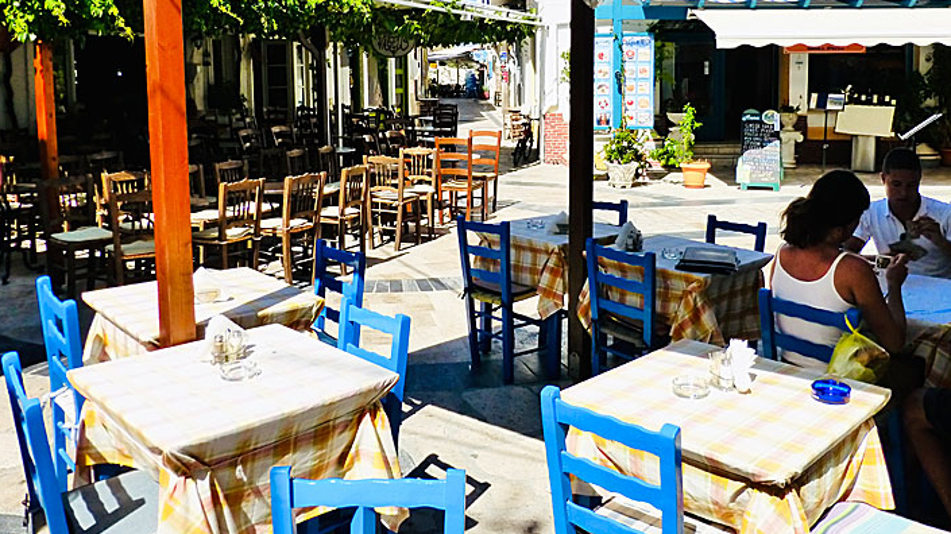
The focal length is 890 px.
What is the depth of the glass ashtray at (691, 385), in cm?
294.3
